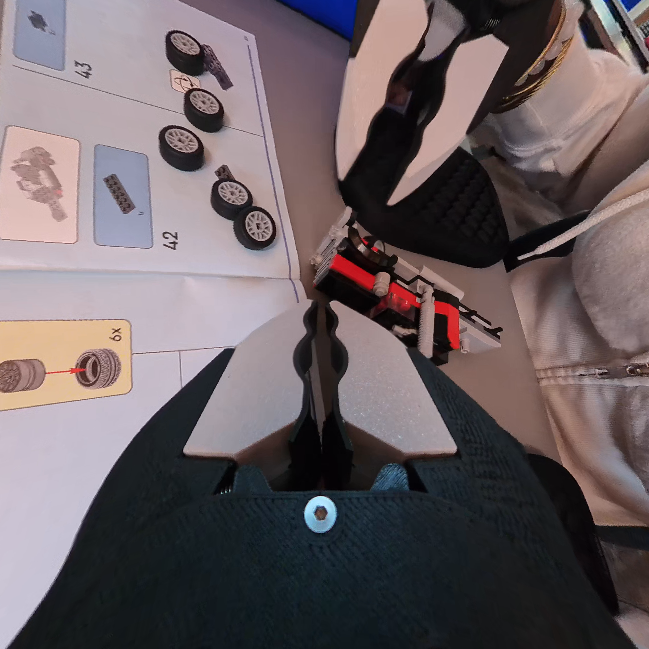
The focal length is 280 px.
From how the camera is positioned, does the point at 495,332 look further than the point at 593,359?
No

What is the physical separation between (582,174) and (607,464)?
0.911 feet

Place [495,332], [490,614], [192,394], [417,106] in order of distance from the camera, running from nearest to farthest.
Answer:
[490,614] → [192,394] → [495,332] → [417,106]

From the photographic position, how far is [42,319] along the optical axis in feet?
0.332

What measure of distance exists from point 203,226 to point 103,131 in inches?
2.48

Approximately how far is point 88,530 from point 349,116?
19.3 cm

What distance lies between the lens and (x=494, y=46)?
0.475 ft

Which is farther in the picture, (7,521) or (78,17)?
(78,17)

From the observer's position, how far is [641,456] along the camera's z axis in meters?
0.180

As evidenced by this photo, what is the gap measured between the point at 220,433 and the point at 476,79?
0.209 meters

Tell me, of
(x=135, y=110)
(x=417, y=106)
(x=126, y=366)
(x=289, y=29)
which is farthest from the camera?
(x=289, y=29)

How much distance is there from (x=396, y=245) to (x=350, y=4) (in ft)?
0.719

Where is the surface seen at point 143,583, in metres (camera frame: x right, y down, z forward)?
(-0.027, 0.039, 0.042)

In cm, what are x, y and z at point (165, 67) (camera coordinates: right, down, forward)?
(-9.3, -14.9, 16.0)

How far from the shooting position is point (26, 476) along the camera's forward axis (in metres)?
0.089

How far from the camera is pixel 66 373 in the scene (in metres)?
0.100

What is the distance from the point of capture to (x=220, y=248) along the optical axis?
0.142 metres

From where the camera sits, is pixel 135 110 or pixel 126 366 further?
pixel 135 110

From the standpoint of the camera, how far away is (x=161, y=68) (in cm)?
15.9

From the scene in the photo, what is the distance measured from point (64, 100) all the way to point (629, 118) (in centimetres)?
41.5

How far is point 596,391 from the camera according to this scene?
0.693 feet

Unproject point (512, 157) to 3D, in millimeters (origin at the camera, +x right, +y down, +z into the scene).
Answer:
(200, -178, 296)

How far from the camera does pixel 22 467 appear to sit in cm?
8.9
